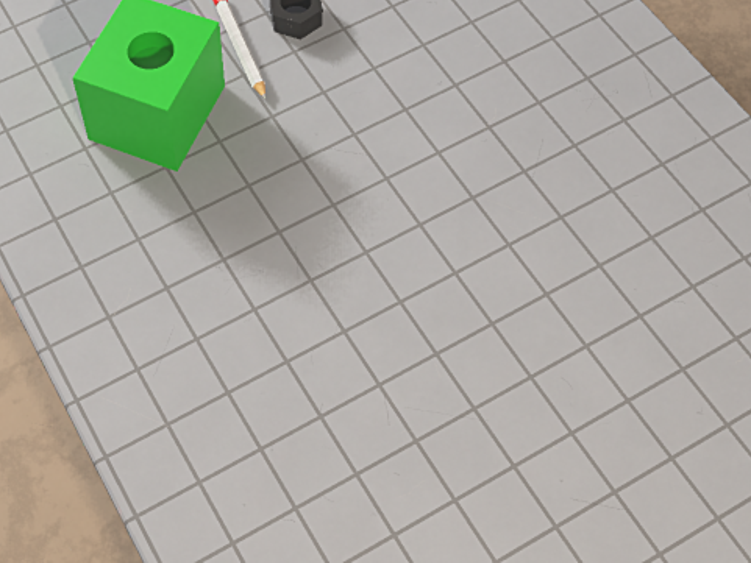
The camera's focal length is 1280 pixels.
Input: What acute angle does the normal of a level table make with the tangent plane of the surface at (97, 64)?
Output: 90 degrees
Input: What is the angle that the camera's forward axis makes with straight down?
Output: 28 degrees
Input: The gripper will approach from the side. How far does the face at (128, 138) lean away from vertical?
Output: 0 degrees
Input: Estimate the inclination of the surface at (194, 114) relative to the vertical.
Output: 0 degrees
